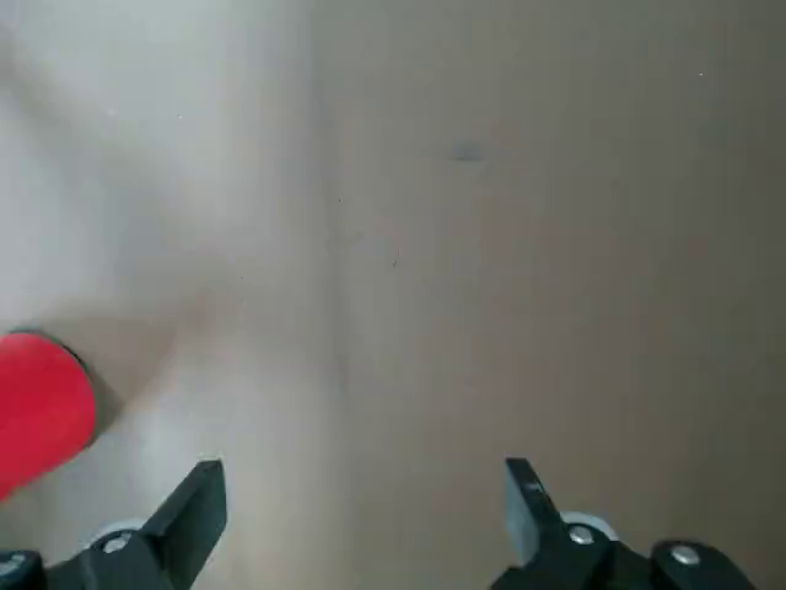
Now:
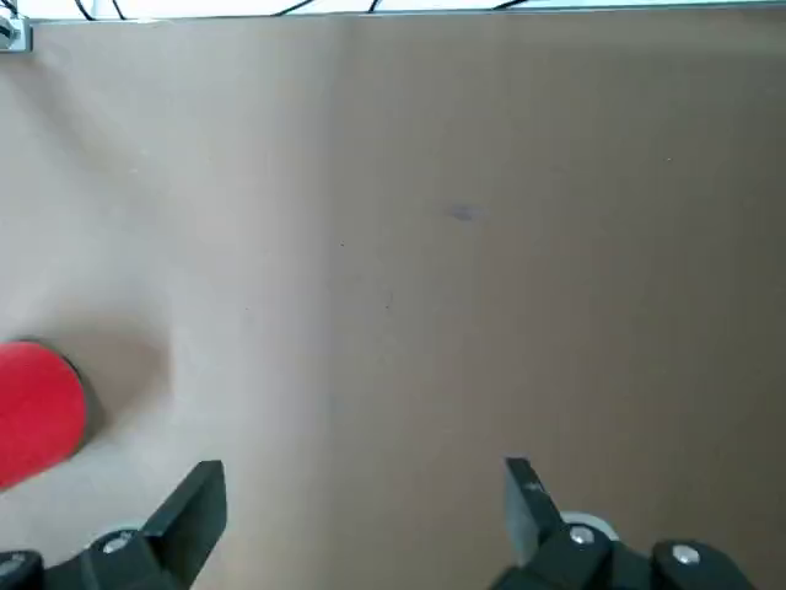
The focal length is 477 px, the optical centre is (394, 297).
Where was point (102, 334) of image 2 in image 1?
[100, 321]
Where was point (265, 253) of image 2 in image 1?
[262, 219]
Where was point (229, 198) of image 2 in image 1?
[216, 161]
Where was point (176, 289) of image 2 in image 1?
[171, 266]
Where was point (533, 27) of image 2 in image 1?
out of view
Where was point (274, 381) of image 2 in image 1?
[286, 355]
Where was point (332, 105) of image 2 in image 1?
[318, 44]
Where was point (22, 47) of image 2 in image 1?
out of view
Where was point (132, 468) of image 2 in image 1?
[149, 455]
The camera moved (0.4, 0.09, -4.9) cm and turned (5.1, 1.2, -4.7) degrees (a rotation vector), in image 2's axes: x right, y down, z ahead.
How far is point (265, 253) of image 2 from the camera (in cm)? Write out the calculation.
Match in image 1: (262, 219)
Lens distortion: small
With the camera's turn undone = (262, 219) rotated by (-5.1, -1.2, 4.7) degrees = (258, 251)
Disparity in x = 258 - 265 = -7 px, too small to triangulate
Depth: about 63.8 cm
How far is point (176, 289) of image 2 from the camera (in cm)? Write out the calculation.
Match in image 1: (171, 266)
Lens distortion: small
With the camera's turn undone = (171, 266) rotated by (-5.1, -1.2, 4.7) degrees = (161, 290)
Disparity in x = 161 - 176 = -15 px
Pixels from centre = 161 - 394 = -233 px
Depth = (focal length * move right - pixels from centre * move ahead) / disparity = (477 * 0.4 - (-233) * (-4.9)) / (-15) = (190.8 - 1141.7) / (-15) = -950.9 / (-15) = 63.4 cm
